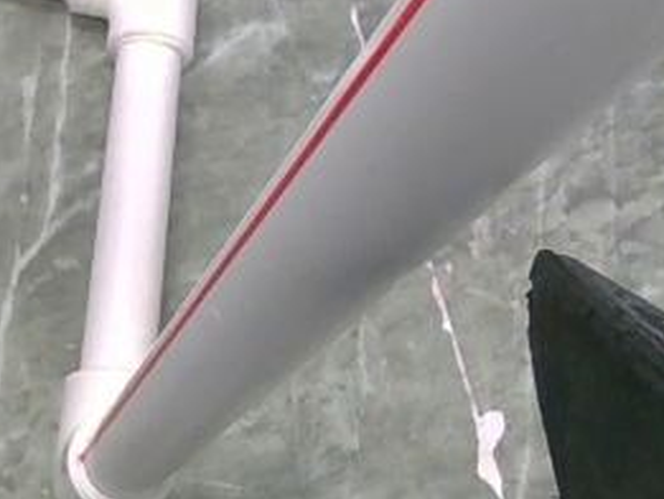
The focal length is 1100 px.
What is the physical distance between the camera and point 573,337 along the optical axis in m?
0.13

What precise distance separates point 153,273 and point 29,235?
0.168 ft

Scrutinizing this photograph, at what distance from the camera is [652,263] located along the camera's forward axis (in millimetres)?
491

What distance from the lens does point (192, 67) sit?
0.44 meters

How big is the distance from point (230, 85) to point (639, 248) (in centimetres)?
19.3

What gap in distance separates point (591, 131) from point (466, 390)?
0.14 meters

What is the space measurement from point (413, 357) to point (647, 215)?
13.9 centimetres

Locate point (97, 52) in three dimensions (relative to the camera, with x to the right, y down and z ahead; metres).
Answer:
(-0.094, -0.079, 0.429)

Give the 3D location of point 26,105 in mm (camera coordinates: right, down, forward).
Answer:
(-117, -55, 411)

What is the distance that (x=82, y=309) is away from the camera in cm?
39.3

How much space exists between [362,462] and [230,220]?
0.338 ft

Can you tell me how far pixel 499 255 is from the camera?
0.46m

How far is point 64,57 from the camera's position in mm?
424

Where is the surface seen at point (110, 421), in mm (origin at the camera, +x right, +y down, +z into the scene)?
(-57, 44, 285)

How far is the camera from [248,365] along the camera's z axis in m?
0.20

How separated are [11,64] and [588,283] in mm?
330

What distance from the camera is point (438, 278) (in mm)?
449

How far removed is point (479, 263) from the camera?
18.05 inches
